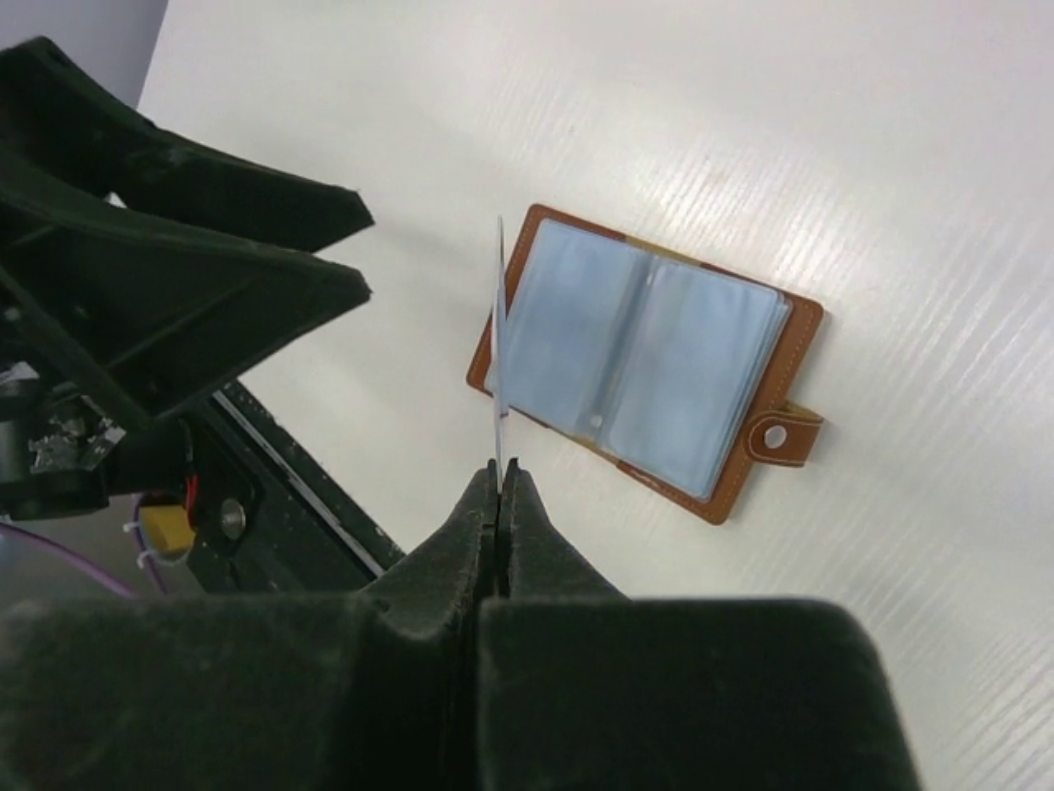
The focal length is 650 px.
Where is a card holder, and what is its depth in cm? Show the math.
Pixel: (661, 358)
Endpoints: (621, 469), (694, 260)
Apparent size = sqrt((694 - 621)^2 + (469 - 260)^2) = 221 px
Physical size: about 10.2 cm
Depth = focal length * physical size / apparent size = 650 * 10.2 / 221 = 30.0 cm
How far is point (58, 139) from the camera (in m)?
0.214
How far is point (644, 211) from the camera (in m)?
0.309
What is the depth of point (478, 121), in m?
0.362
